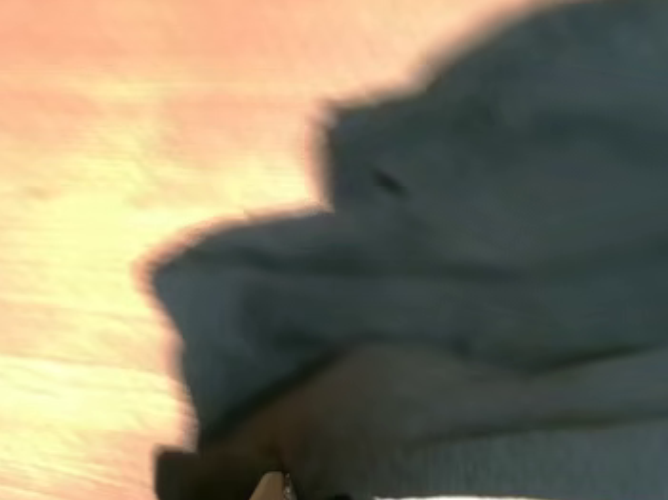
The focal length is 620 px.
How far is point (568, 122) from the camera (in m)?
0.427
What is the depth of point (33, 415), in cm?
43.0
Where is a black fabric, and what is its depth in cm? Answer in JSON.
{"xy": [585, 307], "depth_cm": 40.6}
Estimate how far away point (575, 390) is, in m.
0.400
